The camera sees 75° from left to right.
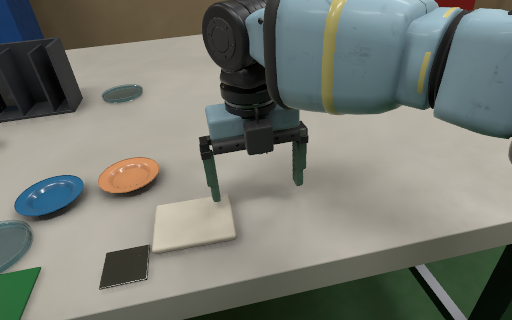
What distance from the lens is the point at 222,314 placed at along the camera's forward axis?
120.7cm

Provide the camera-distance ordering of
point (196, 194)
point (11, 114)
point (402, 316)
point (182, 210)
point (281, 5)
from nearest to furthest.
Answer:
point (281, 5) → point (182, 210) → point (196, 194) → point (11, 114) → point (402, 316)

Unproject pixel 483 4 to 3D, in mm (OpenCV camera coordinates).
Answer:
(2914, -1992, 4248)

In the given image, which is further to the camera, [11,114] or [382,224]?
[11,114]

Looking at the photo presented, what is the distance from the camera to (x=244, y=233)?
1.469ft

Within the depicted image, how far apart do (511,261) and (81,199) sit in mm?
835

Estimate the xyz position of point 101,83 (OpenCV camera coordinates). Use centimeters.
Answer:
(-45.7, -22.6, 98.1)

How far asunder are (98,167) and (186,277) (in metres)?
0.32

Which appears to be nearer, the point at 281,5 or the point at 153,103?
the point at 281,5

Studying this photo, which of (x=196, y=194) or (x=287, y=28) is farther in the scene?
(x=196, y=194)

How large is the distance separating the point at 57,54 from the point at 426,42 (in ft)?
2.67

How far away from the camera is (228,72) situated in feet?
1.19

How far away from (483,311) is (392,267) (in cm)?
54.8

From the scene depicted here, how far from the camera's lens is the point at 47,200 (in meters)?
0.53

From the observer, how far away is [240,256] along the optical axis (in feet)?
1.36

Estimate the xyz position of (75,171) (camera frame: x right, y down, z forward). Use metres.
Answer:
(-0.326, 0.021, 0.600)

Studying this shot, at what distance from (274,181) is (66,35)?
3803mm

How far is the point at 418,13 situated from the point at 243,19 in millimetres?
157

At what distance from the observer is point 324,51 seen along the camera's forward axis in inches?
9.61

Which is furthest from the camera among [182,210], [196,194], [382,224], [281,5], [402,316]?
[402,316]

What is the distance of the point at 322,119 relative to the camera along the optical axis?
704mm

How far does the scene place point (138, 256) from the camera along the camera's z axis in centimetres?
42.2

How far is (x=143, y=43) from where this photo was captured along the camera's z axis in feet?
4.42
